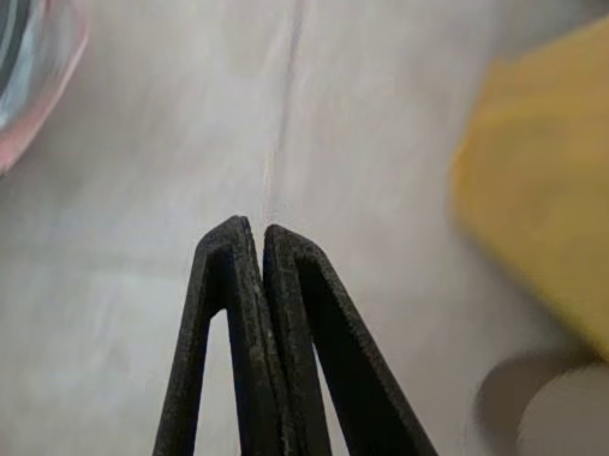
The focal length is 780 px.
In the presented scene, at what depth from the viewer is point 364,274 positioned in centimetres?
71.3

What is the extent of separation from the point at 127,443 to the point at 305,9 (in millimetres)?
421

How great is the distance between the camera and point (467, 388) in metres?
0.733

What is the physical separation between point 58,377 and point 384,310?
302 mm

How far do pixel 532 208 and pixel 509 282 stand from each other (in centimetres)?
12.9

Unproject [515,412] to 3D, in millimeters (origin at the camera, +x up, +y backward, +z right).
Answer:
(-156, -664, 174)

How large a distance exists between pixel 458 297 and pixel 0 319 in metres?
0.417

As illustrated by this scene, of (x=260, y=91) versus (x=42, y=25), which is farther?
(x=260, y=91)

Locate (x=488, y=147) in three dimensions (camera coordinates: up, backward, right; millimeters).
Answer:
(66, -668, 148)

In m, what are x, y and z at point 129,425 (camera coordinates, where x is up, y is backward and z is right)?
(-0.178, -0.669, -0.160)

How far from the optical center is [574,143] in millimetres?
589

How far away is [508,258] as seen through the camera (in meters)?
0.669

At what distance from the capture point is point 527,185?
63.1cm

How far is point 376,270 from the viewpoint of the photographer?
71.5 cm

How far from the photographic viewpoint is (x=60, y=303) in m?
0.662

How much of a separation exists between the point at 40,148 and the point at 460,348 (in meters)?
0.424

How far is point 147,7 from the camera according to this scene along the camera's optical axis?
2.222ft

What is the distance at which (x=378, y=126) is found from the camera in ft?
2.348

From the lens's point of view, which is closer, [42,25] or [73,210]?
[42,25]

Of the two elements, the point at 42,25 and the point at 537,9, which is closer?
the point at 42,25

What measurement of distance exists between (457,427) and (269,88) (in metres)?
0.358
